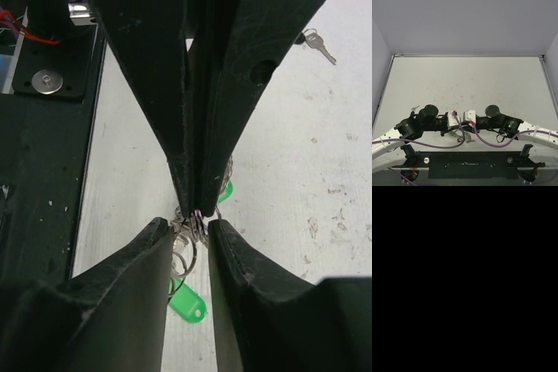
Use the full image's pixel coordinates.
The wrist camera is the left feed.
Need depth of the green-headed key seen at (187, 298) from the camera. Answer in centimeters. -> 29.2
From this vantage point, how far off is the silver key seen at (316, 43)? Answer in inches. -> 16.9
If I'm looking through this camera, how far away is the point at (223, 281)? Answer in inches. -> 4.0
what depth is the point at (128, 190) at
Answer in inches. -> 12.7
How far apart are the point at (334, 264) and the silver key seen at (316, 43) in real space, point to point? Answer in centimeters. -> 28.2
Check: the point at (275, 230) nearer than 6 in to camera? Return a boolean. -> false
